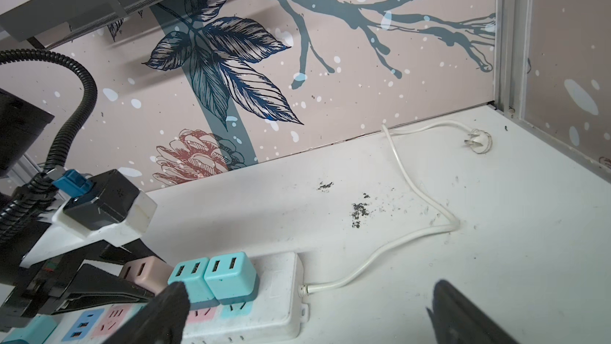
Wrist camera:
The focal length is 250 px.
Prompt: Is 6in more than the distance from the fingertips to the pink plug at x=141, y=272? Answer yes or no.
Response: no

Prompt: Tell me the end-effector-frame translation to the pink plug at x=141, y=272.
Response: left 6.7in, then down 5.1in, then forward 4.4in

